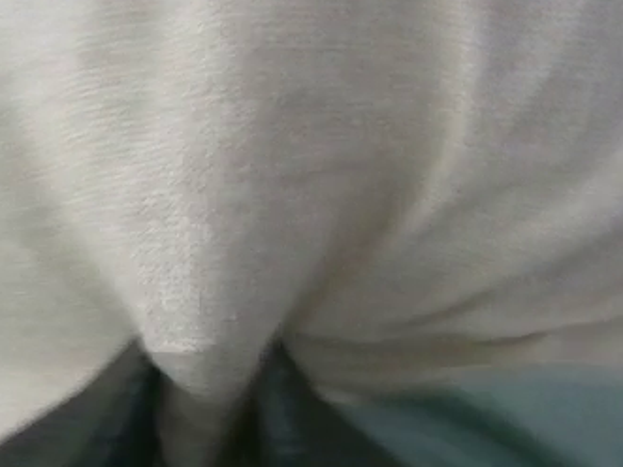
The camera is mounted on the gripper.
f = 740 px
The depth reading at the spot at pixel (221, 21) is 119 mm.
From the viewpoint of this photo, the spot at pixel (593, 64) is 125 mm away.
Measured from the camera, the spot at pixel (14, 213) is 141 mm away.
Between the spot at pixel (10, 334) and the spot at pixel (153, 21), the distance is 72 mm.
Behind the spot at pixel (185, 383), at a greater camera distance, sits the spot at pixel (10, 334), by 28 mm.
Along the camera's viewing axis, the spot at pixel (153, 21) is 122 mm out.
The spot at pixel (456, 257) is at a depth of 134 mm.
